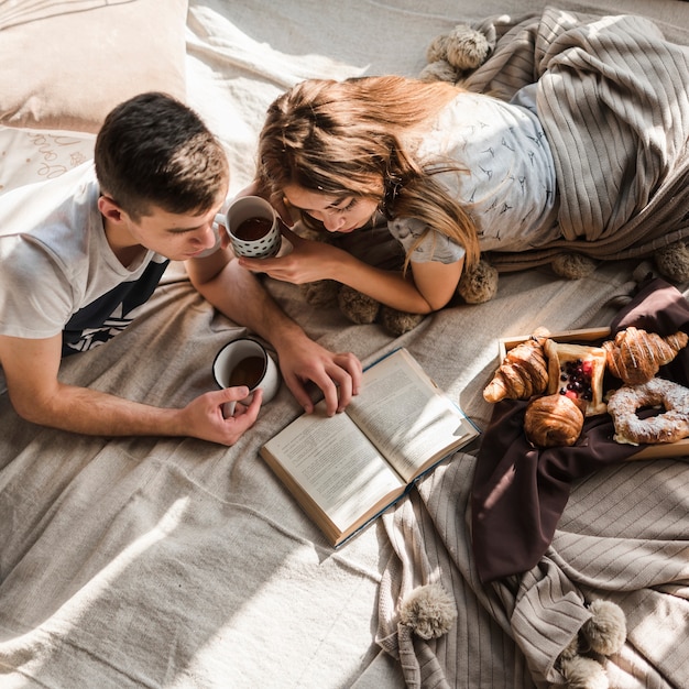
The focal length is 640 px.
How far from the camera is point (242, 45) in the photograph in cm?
185

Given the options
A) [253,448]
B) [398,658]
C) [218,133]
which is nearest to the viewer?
[398,658]

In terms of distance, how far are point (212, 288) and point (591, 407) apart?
0.91 metres

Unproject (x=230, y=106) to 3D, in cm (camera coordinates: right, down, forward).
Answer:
(-32, -67, 179)

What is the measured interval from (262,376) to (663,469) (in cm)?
85

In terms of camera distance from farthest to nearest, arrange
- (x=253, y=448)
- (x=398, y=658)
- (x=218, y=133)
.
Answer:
(x=218, y=133) → (x=253, y=448) → (x=398, y=658)

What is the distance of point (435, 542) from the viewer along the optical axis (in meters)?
1.30

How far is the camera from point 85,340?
57.5 inches

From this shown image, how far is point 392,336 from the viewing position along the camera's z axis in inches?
60.6

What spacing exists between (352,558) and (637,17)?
1398 mm

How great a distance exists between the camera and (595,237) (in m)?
1.44

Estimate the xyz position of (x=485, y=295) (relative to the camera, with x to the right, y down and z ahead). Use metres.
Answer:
(0.33, -0.11, 1.49)

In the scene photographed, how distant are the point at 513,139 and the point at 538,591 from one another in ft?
2.96

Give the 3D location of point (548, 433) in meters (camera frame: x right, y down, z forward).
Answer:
(0.41, 0.18, 1.28)

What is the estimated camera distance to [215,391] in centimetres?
144

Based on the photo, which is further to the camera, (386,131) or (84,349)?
(84,349)

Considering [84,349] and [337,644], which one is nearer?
[337,644]

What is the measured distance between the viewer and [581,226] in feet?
4.64

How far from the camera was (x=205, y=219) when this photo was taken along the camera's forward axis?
3.65 ft

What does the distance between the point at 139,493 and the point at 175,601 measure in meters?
0.24

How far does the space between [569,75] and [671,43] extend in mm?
279

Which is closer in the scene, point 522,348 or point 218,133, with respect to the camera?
point 522,348

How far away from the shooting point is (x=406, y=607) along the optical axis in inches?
47.1
